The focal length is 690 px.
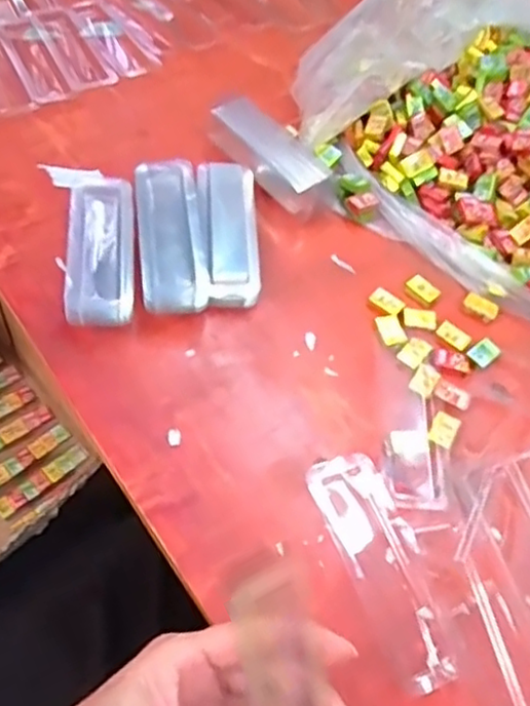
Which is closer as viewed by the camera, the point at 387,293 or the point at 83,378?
the point at 83,378

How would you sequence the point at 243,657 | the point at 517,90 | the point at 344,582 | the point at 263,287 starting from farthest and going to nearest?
the point at 517,90
the point at 263,287
the point at 344,582
the point at 243,657

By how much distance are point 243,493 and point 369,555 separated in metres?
0.086

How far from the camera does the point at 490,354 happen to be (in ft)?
1.741

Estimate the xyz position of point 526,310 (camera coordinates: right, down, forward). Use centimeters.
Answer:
(21.2, -3.5, 56.0)

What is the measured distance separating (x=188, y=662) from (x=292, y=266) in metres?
0.336

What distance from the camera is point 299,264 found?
57.8 centimetres

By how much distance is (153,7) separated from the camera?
75.3cm

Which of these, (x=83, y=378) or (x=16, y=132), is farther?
(x=16, y=132)

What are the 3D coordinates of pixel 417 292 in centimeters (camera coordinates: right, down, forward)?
(12.4, -4.9, 56.0)

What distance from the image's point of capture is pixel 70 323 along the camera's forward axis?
19.71 inches

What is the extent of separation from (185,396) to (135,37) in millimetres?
485

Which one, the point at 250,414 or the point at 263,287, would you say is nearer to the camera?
the point at 250,414

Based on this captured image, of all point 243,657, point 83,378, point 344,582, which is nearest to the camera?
point 243,657

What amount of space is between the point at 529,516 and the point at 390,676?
138mm

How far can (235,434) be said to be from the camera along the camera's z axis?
1.546ft

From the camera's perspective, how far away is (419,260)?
586 mm

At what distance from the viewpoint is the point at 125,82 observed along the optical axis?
644 mm

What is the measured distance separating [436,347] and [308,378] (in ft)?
0.337

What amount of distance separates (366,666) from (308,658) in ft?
0.271

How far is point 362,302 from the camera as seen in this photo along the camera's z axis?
1.804ft

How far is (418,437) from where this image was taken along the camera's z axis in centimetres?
47.7

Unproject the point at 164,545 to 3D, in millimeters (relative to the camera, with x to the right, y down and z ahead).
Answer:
(-60, 116, 423)
